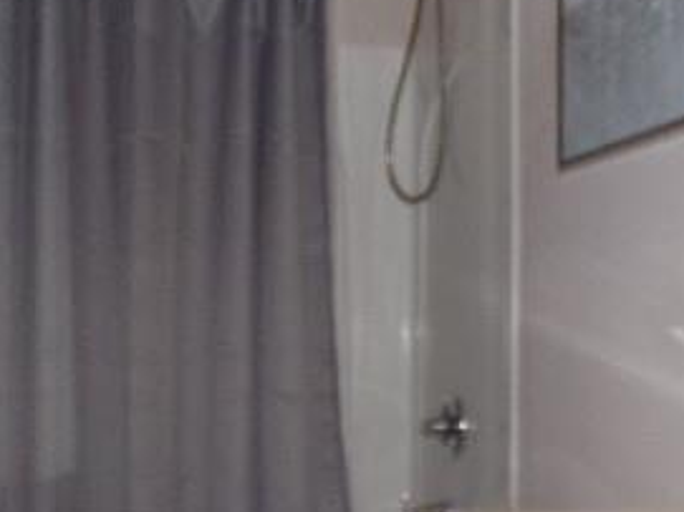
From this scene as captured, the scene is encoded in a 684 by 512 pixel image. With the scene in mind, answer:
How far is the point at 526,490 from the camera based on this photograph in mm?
2159

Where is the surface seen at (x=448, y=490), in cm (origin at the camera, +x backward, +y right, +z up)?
(-264, 28, -62)

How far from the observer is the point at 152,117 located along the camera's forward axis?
7.05ft

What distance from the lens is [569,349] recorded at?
2011 mm

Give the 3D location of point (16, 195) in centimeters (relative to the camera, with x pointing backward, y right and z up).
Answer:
(-205, -66, 12)

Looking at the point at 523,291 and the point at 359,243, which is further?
the point at 359,243

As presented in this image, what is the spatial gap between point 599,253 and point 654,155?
0.26 m

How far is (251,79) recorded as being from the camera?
7.21ft

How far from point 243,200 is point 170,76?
0.31 meters

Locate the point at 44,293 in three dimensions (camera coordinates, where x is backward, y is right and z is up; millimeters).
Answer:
(-2009, -597, -77)

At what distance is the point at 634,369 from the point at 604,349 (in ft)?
0.40

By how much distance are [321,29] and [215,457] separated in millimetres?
953

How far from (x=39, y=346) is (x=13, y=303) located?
0.10 meters

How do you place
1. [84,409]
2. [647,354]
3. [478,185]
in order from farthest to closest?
1. [478,185]
2. [84,409]
3. [647,354]

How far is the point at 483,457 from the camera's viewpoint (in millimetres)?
2400

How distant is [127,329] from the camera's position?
2.06m

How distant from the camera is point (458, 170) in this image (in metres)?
2.68

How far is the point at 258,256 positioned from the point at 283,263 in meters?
0.06

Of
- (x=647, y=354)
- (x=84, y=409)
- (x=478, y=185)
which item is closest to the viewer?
(x=647, y=354)

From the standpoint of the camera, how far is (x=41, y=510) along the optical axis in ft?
6.45

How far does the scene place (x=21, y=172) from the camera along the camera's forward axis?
207cm

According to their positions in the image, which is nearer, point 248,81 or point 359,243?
point 248,81

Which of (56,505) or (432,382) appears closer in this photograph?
(56,505)
